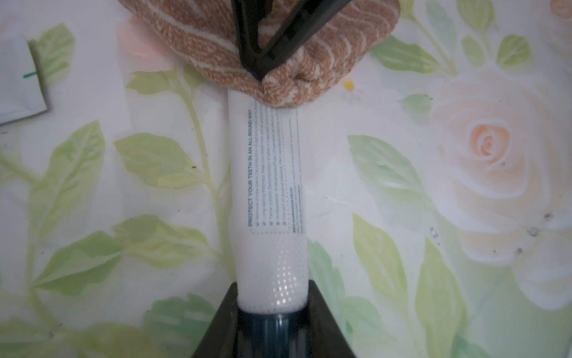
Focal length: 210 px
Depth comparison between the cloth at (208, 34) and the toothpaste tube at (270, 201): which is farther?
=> the cloth
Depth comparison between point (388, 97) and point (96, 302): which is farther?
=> point (388, 97)
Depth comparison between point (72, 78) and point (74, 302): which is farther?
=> point (72, 78)
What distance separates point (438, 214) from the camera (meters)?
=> about 0.123 metres
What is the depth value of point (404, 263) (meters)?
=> about 0.114 metres
